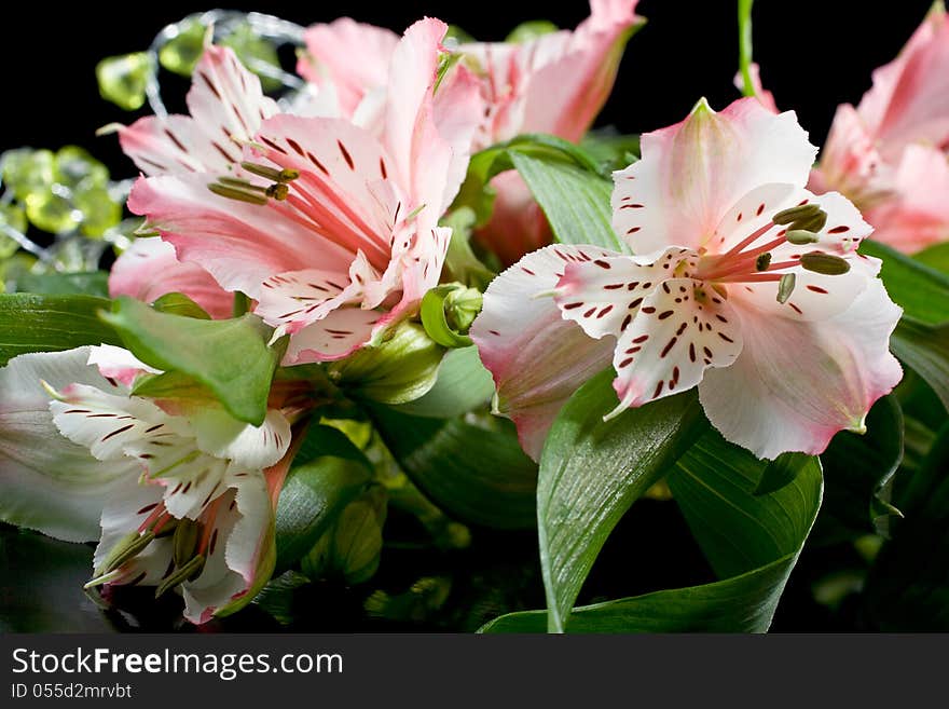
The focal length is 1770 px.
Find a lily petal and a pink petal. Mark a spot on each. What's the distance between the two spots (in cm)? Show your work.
Lily petal: pixel (535, 342), depth ≈ 24.1 cm
Pink petal: pixel (230, 233), depth ≈ 25.3 cm
Gap in the image plane ≈ 4.6 cm
Depth gap = 25.3 - 24.1 = 1.2 cm
Straight-line distance = √(gap in the image plane² + depth gap²) = √(4.6² + 1.2²) = 4.8 cm
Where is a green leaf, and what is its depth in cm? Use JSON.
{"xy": [727, 547], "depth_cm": 26.7}
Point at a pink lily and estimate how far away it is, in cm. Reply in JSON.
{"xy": [707, 292], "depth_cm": 24.3}
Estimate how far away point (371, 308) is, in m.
0.25
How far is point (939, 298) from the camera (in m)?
0.28
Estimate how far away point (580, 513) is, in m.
0.23
